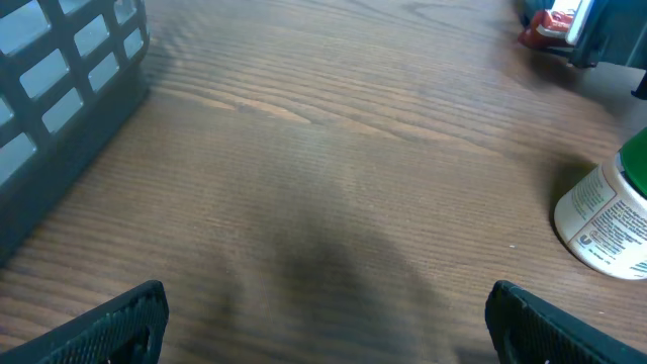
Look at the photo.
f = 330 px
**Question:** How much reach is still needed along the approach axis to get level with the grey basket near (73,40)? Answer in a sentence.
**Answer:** The axial distance from the jaws to the grey basket near (73,40) is 10.1cm.

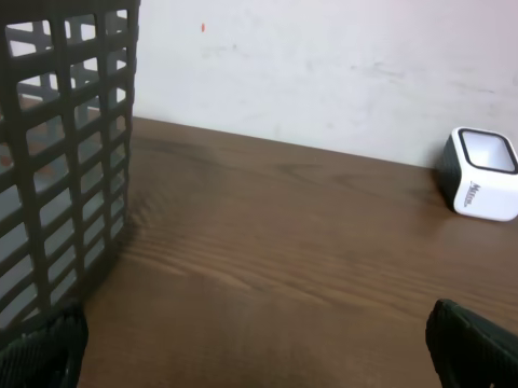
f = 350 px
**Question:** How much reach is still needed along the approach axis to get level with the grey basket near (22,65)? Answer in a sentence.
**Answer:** The axial distance from the jaws to the grey basket near (22,65) is 8.5cm.

